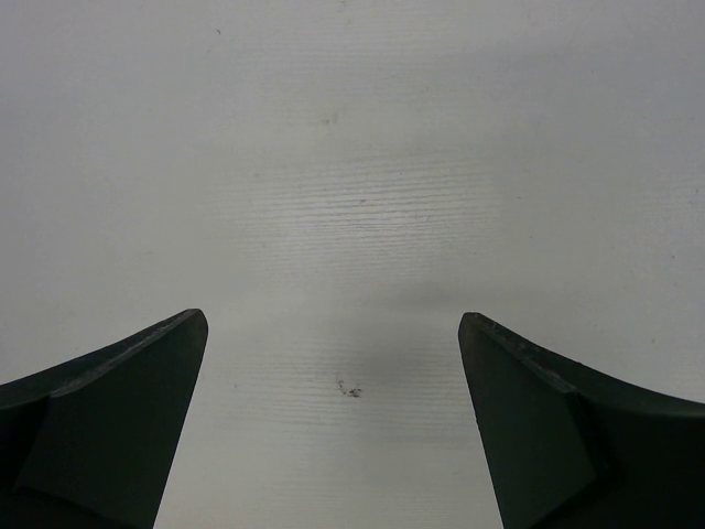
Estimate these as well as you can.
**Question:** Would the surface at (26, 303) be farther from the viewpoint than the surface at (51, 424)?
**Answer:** Yes

